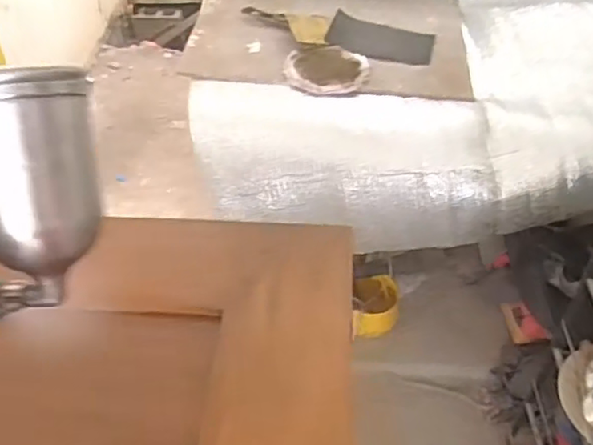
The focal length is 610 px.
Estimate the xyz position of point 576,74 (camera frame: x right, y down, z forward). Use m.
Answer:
(0.567, -0.299, 1.244)

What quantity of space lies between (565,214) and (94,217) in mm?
956

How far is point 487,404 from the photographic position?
1.686 metres

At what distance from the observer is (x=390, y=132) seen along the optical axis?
113.0cm

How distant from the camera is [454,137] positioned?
43.86 inches

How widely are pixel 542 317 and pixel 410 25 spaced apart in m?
0.821

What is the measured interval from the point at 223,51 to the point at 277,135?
30.2 cm

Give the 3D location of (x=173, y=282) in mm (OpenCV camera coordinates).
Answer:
(-148, 73, 739)

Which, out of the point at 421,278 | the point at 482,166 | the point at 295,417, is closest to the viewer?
the point at 295,417

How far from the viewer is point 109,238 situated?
0.722 meters

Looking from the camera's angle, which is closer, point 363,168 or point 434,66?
point 363,168

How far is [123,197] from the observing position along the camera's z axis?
2.534 m

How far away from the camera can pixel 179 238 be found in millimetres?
745

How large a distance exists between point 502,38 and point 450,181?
0.443 meters

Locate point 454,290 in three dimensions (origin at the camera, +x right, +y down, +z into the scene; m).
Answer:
(0.516, 0.221, 2.004)

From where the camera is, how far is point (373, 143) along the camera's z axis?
3.717ft

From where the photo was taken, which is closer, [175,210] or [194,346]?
[194,346]

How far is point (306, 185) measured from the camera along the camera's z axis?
1173mm

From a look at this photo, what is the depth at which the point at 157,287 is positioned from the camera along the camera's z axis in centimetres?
73.4

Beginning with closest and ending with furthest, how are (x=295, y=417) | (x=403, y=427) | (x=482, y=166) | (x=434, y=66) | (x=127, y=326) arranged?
1. (x=295, y=417)
2. (x=127, y=326)
3. (x=482, y=166)
4. (x=434, y=66)
5. (x=403, y=427)

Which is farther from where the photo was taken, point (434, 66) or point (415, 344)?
point (415, 344)

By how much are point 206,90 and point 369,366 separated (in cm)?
130.2

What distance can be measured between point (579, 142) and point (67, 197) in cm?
95.1
